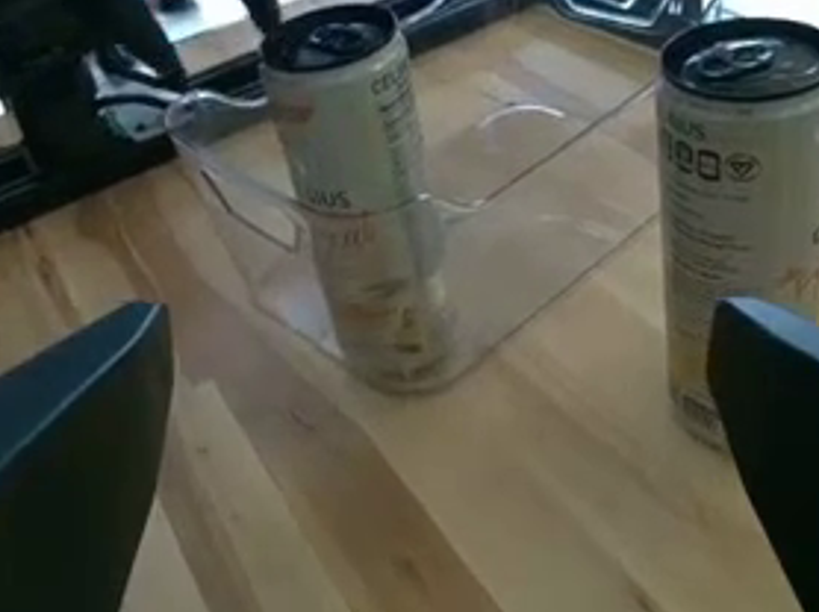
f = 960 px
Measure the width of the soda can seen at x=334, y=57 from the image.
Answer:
Roughly 49 mm.
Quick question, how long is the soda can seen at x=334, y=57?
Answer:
Roughly 170 mm.
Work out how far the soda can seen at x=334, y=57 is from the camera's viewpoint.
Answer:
Roughly 350 mm.
